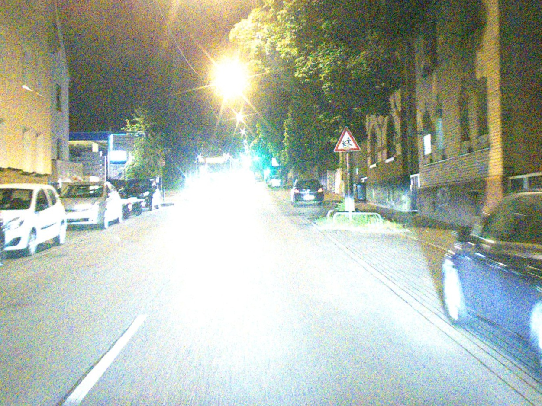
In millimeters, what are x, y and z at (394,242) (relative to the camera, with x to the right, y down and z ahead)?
(2900, 887, 16441)

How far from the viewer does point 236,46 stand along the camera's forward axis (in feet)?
73.6

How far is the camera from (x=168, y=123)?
67.9m

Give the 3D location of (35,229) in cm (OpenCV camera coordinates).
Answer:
(-505, 53, 1502)

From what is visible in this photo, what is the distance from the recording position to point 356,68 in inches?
759

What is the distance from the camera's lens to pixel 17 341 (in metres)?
7.02

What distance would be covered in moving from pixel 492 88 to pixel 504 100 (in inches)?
30.2

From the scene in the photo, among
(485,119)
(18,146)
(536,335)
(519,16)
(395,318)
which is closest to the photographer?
(536,335)

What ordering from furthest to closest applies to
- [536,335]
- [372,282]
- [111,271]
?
[111,271] → [372,282] → [536,335]

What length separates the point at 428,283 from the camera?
1032cm

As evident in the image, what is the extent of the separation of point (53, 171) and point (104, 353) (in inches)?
1127

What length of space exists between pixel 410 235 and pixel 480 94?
418 centimetres

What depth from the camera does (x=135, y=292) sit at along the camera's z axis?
388 inches

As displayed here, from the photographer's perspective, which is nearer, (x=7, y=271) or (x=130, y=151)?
(x=7, y=271)

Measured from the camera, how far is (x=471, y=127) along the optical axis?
19.5 meters

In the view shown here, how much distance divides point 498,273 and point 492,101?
12.4m

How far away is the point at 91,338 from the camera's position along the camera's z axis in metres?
7.07

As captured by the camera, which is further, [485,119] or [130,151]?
[130,151]

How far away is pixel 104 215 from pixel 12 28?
813 cm

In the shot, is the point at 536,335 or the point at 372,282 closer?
the point at 536,335

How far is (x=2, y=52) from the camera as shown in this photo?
2457 cm

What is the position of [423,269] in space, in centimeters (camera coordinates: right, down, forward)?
(258, 107, 1186)

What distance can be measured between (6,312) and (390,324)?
15.3ft
